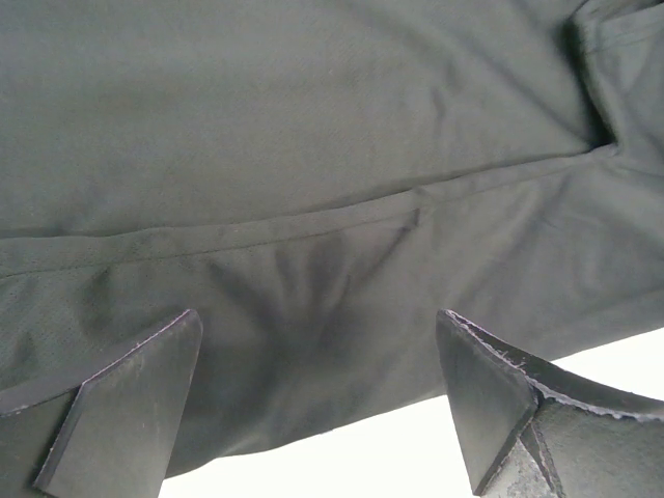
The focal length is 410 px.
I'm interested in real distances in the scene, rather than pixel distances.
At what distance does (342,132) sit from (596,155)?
15.6 cm

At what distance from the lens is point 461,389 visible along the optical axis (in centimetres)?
11.9

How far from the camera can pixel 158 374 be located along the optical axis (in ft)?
0.370

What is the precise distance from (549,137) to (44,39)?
0.238 metres

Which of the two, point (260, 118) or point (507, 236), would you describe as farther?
point (507, 236)

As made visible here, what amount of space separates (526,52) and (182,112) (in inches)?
7.03

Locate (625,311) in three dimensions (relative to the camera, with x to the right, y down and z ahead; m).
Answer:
(0.179, 0.037, 0.250)

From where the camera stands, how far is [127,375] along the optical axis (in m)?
0.096

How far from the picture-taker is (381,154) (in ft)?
0.629

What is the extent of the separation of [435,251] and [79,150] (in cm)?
16.1

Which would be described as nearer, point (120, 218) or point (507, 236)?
point (120, 218)

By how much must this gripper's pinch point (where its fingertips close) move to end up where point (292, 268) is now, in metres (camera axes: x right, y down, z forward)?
(-0.013, -0.017, 0.034)

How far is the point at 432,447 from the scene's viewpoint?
0.212 m

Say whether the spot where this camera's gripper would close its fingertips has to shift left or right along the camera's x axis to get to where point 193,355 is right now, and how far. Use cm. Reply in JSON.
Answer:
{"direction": "left", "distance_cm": 4.3}

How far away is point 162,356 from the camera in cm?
11.5

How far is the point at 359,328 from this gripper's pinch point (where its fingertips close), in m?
0.051

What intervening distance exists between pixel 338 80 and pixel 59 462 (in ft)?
0.551

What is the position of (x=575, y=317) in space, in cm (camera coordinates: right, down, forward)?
(14.0, 3.9, 23.8)

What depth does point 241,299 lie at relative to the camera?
176mm

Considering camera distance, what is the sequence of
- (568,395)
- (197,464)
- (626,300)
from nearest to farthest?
(568,395)
(197,464)
(626,300)

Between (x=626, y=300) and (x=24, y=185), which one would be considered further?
(x=626, y=300)

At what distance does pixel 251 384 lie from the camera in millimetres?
180

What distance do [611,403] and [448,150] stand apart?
15.6 centimetres

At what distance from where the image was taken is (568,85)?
224mm

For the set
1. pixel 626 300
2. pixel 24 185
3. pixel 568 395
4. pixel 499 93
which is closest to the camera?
pixel 568 395

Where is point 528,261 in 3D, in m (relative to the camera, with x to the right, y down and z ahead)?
(0.106, 0.005, 0.224)

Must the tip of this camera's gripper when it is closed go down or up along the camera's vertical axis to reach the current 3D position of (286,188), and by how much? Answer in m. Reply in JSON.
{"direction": "up", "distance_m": 0.053}
